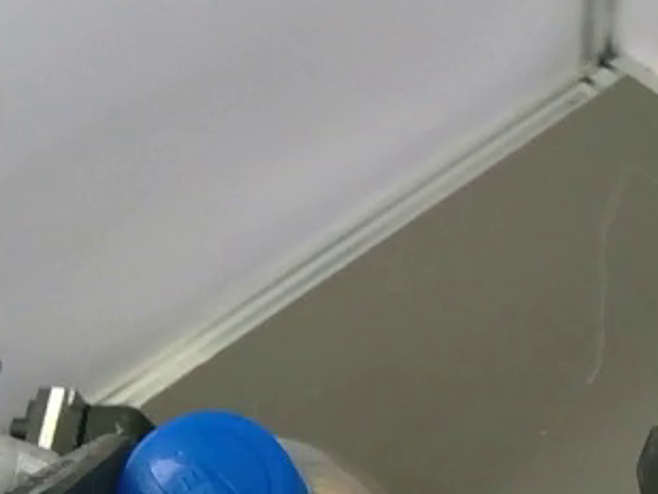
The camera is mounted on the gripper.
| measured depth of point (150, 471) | 13.2 centimetres |
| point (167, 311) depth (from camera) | 80.0 centimetres |
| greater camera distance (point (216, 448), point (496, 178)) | Point (496, 178) |
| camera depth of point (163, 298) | 78.7 centimetres |
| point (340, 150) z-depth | 80.3 centimetres |
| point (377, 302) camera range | 74.2 centimetres |
